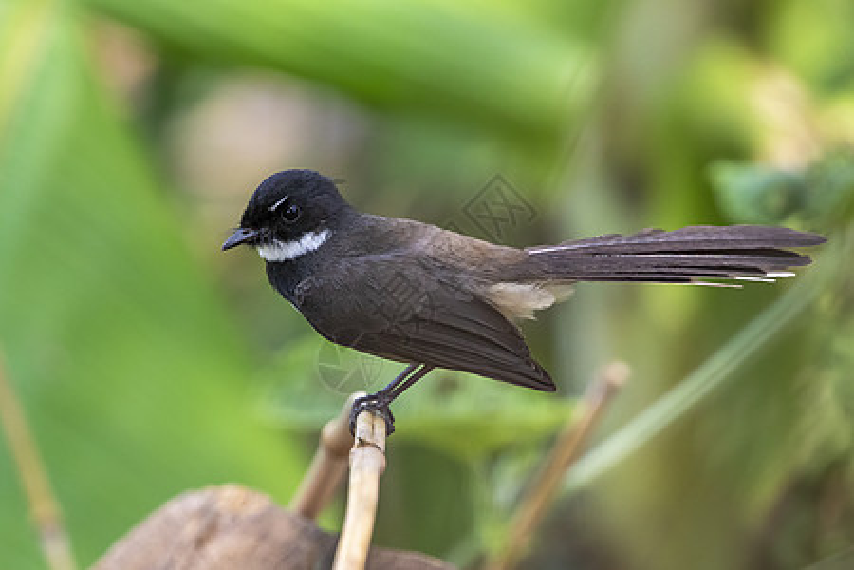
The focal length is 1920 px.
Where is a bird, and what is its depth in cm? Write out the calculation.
Location: (467, 278)
Opposite edges: (222, 249), (809, 261)
Size in pixels = √((809 − 222)² + (261 − 249)²) = 587 px
Real size ≈ 17.8 cm
Depth = focal length × real size ÷ size in pixels = 1920 × 17.8 ÷ 587 = 58.2 cm
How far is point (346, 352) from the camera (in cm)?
58.7
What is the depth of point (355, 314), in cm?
57.5
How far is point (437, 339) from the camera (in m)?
0.571
